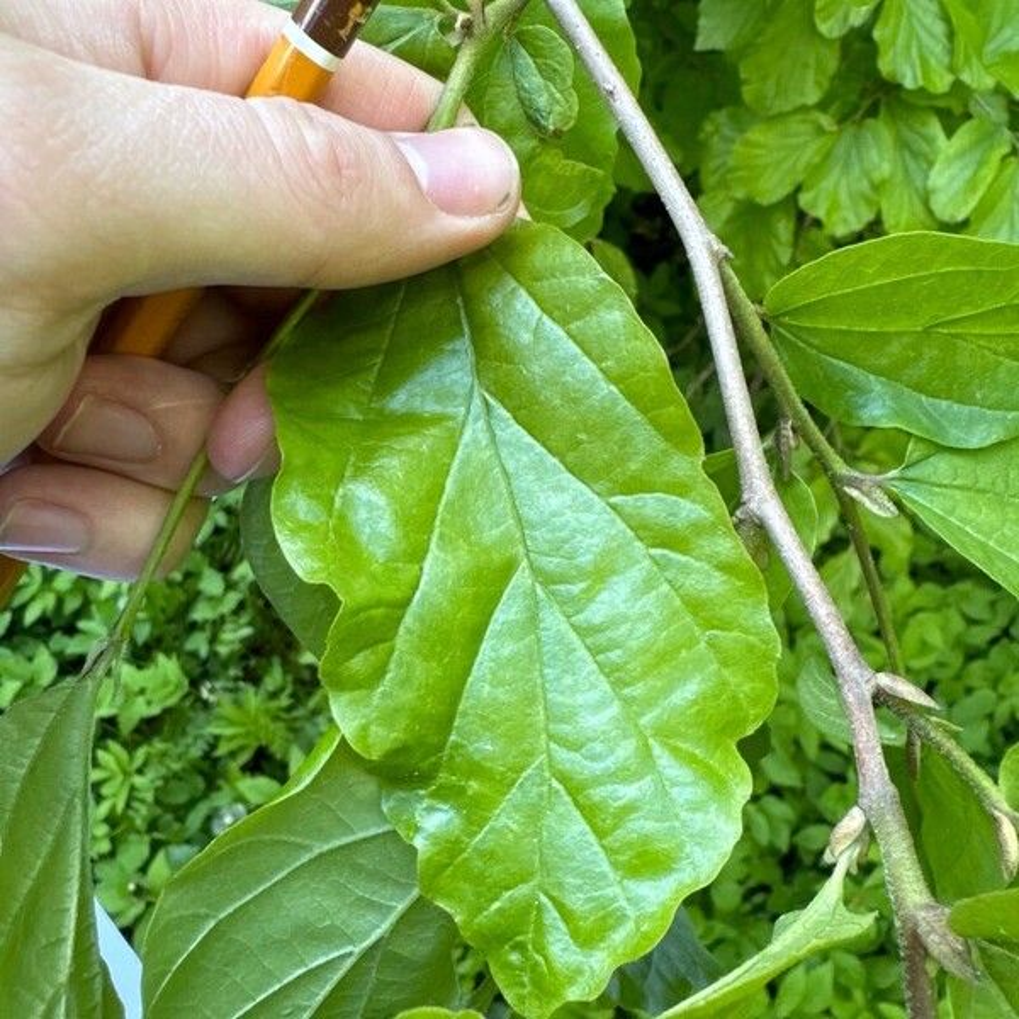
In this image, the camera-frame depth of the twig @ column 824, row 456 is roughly 12 in.
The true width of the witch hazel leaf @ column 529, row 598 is 2 in.
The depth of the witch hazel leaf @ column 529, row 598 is 11 in.
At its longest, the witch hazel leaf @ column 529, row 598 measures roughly 4 in.
